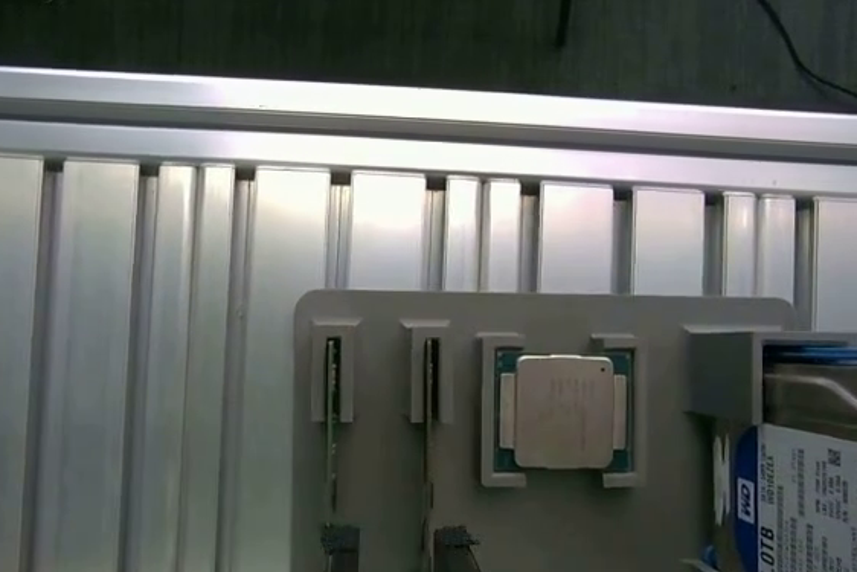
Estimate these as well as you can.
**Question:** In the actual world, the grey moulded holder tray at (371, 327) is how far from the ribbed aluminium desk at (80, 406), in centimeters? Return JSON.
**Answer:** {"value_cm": 12.3}

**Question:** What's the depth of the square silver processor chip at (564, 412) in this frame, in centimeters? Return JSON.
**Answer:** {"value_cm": 22.8}

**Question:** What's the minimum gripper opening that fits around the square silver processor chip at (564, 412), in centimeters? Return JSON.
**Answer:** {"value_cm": 3.8}

